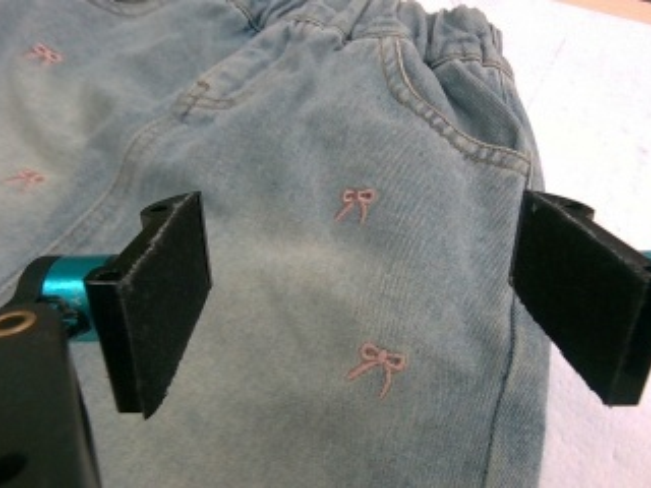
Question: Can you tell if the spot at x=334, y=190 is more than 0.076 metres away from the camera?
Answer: yes

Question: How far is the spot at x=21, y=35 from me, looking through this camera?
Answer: 0.252 metres

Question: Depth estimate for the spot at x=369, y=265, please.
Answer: 0.168 metres

